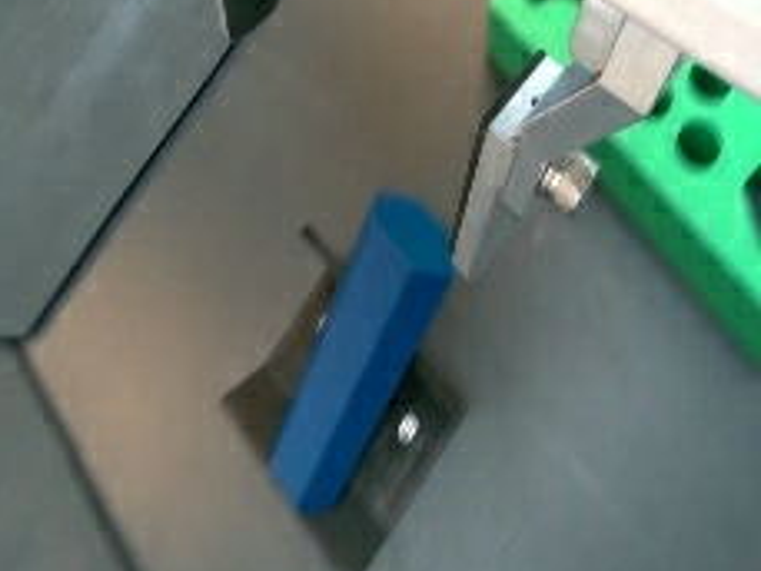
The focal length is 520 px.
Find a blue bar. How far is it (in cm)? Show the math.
Pixel: (397, 280)
Opposite edges: (317, 338), (403, 373)
Size in pixels = √((403 − 317)² + (373 − 338)²) = 93 px
Physical size ≈ 4.7 cm
Depth = focal length × physical size ÷ size in pixels = 520 × 4.7 ÷ 93 = 26.3 cm
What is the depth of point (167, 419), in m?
0.391
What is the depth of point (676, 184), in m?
0.286
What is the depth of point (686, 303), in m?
0.316
